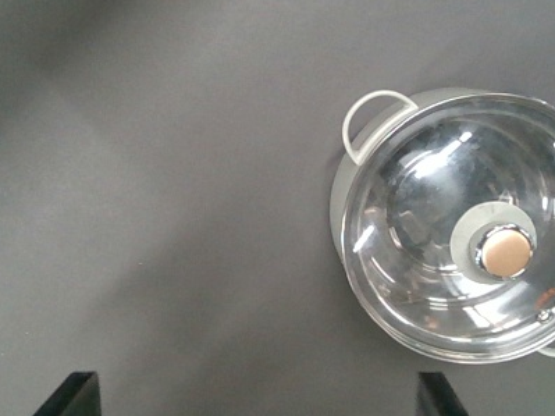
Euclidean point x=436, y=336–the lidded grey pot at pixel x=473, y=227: 0.121m
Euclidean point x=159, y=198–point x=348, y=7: 0.286m
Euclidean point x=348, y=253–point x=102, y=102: 0.312m
